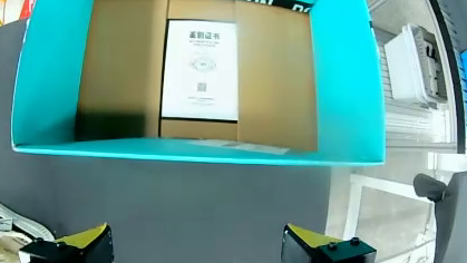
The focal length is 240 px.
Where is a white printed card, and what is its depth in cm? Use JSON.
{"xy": [201, 70], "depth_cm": 34.6}
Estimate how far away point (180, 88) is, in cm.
34.6
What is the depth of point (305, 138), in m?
0.347
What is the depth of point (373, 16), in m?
1.130
